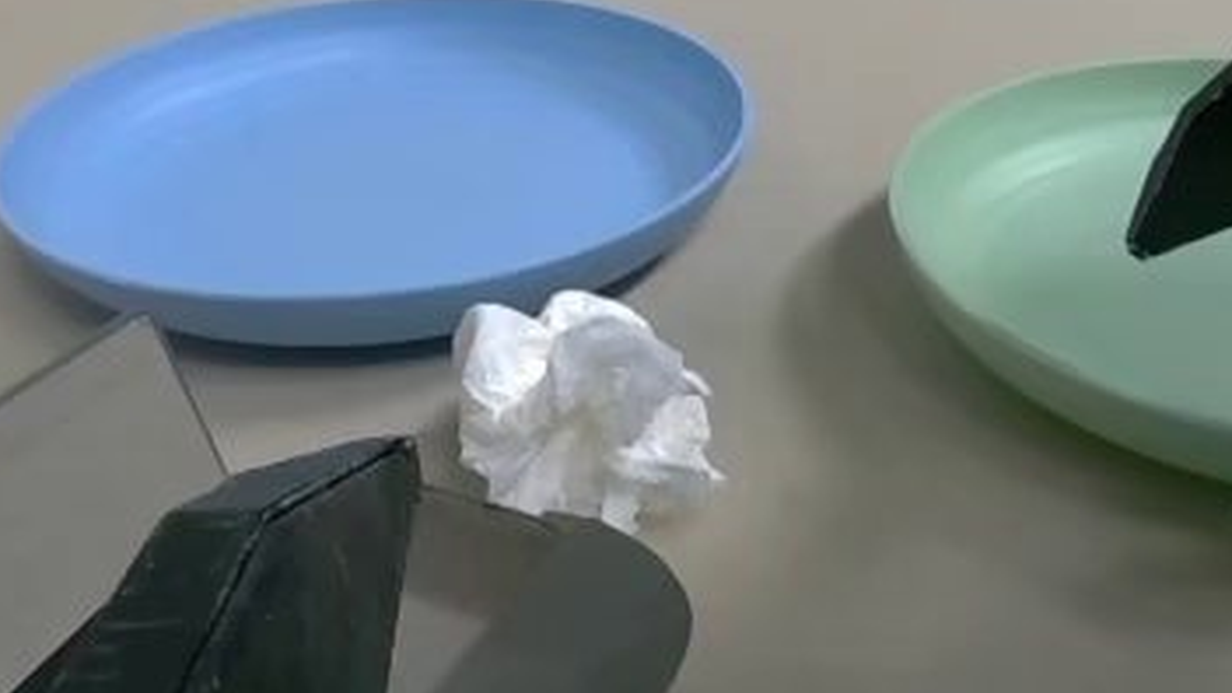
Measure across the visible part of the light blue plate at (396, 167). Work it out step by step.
Physical size ≈ 17.4 cm
Opposite edges: (2, 217), (748, 124)
Size in pixels = sqrt((748 - 2)^2 + (217 - 124)^2) = 752 px
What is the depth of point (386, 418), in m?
0.27
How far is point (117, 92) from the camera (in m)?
0.38
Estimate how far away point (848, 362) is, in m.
0.29
